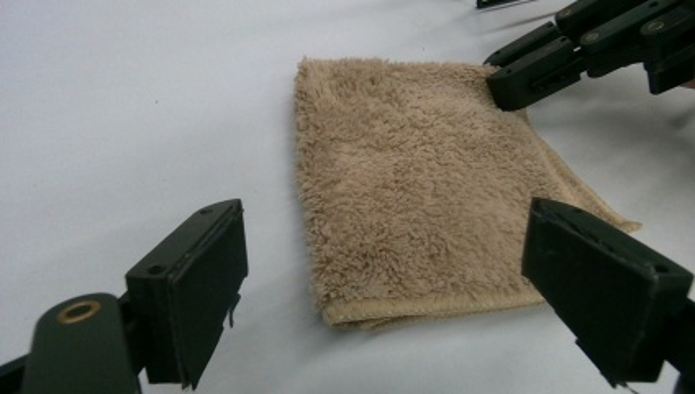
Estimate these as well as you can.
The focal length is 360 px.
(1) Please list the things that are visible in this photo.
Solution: A folded brown cloth, a white surface and black robotic gripper fingers are visible.
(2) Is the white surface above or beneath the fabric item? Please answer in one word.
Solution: Beneath
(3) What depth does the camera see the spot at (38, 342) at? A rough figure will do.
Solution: 0.05 meters
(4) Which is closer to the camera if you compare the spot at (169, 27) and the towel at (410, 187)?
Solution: The towel at (410, 187)
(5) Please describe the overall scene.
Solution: A fluffy brown cloth lies folded on a plain white surface. Black gripper fingers appear at the lower left and lower right, and another black gripper reaches in from the upper right to the corner of the cloth.
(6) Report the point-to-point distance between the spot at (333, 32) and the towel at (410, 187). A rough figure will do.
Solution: 0.12 meters
